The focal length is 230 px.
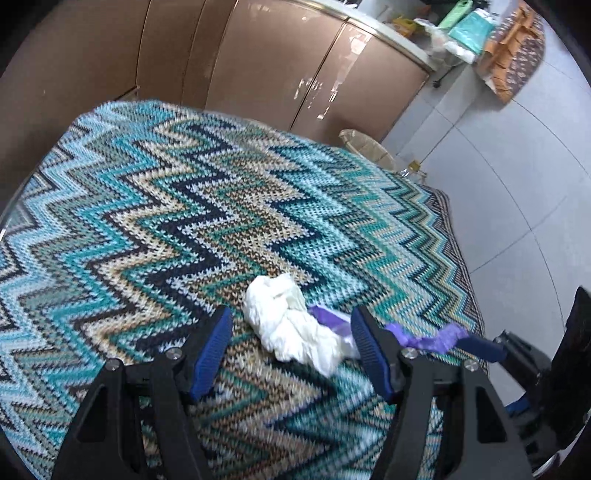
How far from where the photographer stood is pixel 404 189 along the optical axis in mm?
314

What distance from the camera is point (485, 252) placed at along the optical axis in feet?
1.772

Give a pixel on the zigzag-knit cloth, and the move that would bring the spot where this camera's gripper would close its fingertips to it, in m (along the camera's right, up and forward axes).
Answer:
(177, 221), offset (-0.086, 0.055, 0.022)

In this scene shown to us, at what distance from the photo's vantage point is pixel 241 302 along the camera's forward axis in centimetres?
14.3

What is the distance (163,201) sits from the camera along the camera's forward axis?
156mm

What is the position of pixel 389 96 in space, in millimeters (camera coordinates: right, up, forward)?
(452, 707, 811)

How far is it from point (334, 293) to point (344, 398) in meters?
0.083

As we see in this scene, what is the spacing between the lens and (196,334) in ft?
0.282

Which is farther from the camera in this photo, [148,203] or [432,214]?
[432,214]

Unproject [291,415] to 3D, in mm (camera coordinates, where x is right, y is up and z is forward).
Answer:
(-1, -105, 114)

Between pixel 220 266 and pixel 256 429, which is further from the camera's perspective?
pixel 220 266

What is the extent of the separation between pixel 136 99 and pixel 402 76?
1.022 meters

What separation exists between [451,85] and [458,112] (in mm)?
132

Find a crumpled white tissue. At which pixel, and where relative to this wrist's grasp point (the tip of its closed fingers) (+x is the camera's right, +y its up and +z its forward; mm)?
(289,325), offset (-2, -9, -8)

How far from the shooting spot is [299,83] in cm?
81.0

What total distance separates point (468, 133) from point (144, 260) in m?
1.075

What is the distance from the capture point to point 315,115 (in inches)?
37.17

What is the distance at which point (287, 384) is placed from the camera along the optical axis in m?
0.125

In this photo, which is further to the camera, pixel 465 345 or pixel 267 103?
pixel 267 103
